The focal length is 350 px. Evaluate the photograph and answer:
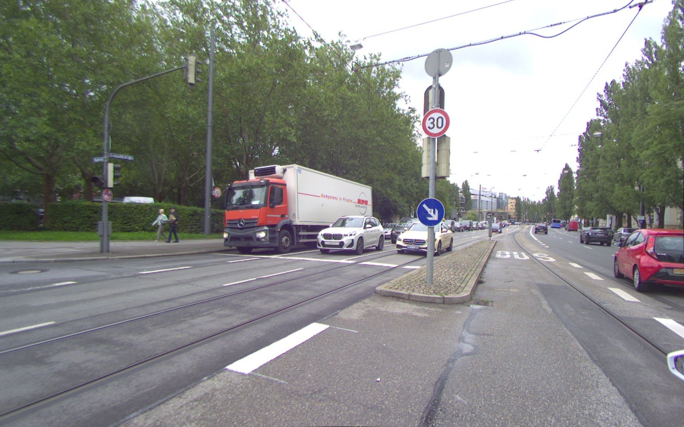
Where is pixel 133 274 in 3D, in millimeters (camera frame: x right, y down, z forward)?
(-4730, 1258, 7868)

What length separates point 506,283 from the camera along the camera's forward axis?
8.16 metres

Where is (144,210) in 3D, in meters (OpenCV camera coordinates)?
(-12.20, -0.32, 21.32)

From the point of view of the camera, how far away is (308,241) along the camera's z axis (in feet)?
66.2

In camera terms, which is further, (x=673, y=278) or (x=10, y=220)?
(x=10, y=220)

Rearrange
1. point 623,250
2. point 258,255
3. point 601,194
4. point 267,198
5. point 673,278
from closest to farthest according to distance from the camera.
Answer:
1. point 673,278
2. point 623,250
3. point 258,255
4. point 267,198
5. point 601,194

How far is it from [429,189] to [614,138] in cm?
3051

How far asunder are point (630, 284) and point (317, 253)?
9437mm

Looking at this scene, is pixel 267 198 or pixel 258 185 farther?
pixel 258 185

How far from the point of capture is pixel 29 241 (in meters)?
13.9

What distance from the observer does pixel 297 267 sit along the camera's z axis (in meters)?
9.28

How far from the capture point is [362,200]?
22.3 m

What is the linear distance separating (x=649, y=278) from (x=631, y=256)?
0.86 m

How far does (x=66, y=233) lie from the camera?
16173 mm

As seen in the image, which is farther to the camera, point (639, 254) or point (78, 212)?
point (78, 212)

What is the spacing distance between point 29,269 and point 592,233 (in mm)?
35109

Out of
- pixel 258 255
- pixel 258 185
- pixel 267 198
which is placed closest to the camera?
pixel 258 255

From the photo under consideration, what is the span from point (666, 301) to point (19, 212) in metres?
28.7

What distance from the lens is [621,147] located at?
53.3 metres

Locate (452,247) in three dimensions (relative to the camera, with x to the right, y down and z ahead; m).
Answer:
(4.88, 1.38, 15.86)

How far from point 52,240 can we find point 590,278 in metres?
19.1

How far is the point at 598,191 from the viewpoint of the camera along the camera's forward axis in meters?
67.5

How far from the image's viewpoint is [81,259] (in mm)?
10213
